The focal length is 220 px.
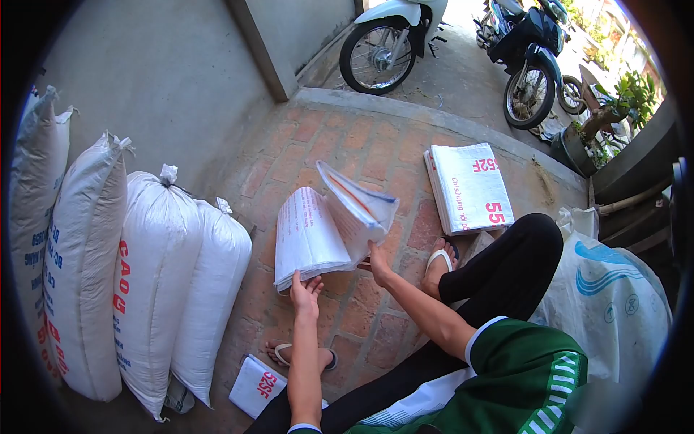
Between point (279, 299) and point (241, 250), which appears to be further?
point (279, 299)

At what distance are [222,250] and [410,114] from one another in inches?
36.58

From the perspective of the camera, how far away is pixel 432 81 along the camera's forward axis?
1348mm

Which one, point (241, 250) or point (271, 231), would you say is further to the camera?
point (271, 231)

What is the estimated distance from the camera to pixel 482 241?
624mm

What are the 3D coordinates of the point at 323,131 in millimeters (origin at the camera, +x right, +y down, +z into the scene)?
(-123, -382, 961)

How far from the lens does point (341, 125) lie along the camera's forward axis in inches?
37.83

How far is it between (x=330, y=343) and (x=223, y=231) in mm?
497

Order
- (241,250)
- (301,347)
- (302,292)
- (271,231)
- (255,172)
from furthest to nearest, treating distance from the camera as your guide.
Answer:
(255,172) > (271,231) > (241,250) > (302,292) > (301,347)

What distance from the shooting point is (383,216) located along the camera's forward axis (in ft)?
1.907

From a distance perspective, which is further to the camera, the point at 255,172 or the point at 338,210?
the point at 255,172

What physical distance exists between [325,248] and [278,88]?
34.90 inches

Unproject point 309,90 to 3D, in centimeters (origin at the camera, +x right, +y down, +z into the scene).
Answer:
(-22.0, -67.9, 106.2)

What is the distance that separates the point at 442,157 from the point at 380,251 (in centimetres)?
43.6

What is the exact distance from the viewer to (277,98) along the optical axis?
40.48 inches

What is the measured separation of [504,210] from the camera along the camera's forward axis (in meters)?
0.666

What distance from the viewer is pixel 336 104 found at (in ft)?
3.296

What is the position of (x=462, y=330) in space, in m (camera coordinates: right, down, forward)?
(0.211, 0.217, 0.340)

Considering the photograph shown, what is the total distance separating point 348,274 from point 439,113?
82.8 cm

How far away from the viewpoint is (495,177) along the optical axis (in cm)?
71.4

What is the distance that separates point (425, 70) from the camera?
140.4 cm

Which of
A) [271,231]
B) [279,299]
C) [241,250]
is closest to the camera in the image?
[241,250]

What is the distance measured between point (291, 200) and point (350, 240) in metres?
0.255
